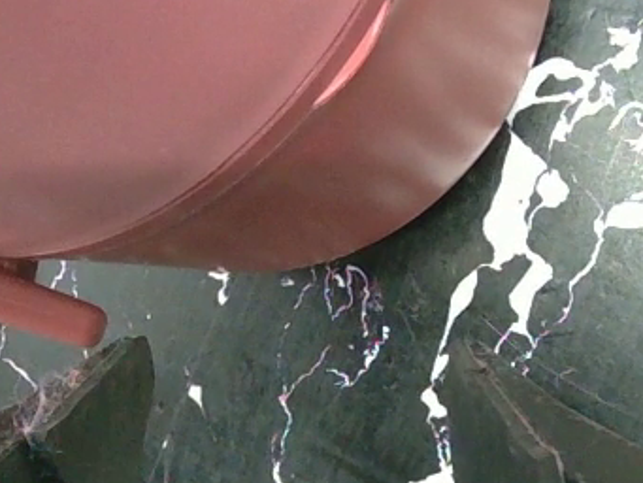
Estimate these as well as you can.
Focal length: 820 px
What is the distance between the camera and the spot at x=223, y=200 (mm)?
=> The range from the camera to the spot at x=223, y=200 is 124 millimetres.
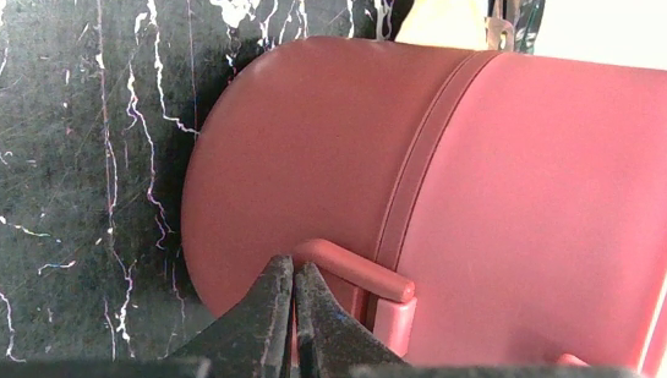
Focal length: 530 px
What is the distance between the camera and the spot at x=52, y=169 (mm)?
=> The range from the camera to the spot at x=52, y=169 is 159 millimetres.
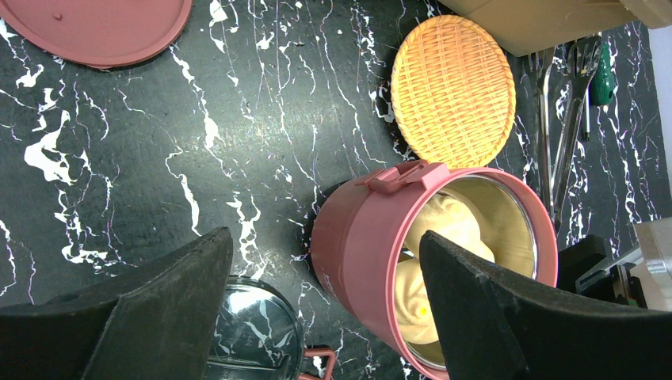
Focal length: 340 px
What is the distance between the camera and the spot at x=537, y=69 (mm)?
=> The range from the camera to the spot at x=537, y=69 is 450 millimetres.
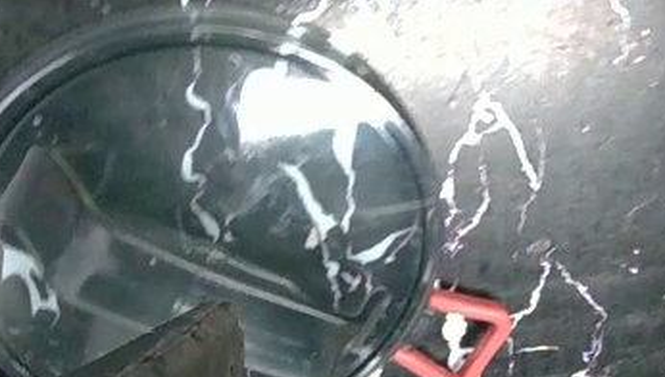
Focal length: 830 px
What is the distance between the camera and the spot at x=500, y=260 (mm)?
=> The range from the camera to the spot at x=500, y=260 is 295 millimetres.
